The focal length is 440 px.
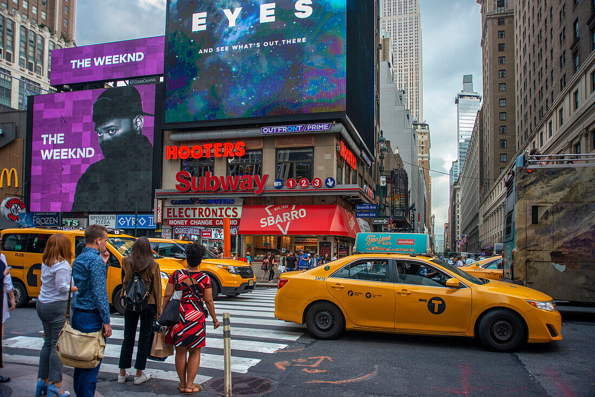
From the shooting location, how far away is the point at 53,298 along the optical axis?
4832 millimetres

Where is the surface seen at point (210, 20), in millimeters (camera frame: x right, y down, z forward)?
(-5732, -11695, 28781)

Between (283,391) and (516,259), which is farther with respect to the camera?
(516,259)

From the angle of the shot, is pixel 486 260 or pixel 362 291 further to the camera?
pixel 486 260

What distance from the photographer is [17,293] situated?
10852 mm

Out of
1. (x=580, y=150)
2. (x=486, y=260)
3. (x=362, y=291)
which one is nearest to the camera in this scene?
(x=362, y=291)

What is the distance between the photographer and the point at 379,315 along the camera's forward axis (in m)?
7.83

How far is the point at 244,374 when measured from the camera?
5.96 metres

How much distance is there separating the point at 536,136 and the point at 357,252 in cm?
4809

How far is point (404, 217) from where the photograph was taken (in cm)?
4619

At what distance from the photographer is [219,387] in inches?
212

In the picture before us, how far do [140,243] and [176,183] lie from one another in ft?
79.8

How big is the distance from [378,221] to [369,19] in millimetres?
19196

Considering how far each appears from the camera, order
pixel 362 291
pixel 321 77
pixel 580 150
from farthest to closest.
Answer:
pixel 580 150 > pixel 321 77 > pixel 362 291

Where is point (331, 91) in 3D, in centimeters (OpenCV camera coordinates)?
(199, -630, 2586)

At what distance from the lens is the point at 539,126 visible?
156ft

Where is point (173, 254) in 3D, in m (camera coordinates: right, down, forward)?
(-3.71, 1.68, 13.15)

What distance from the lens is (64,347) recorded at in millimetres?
4238

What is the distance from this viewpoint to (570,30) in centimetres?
3716

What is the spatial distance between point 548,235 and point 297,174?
1770 centimetres

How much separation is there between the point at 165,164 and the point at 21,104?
63982mm

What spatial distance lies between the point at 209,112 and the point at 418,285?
2275 cm

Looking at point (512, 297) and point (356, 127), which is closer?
point (512, 297)
